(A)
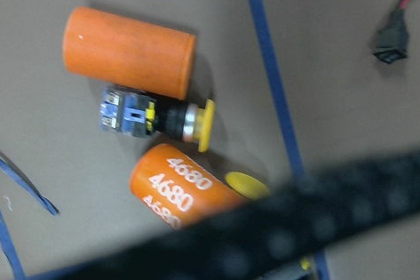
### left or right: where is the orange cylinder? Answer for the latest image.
left

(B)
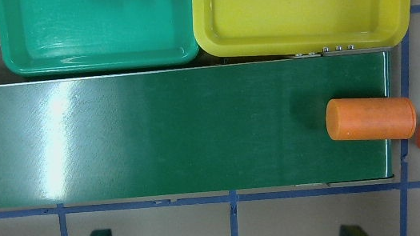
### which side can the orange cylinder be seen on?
right

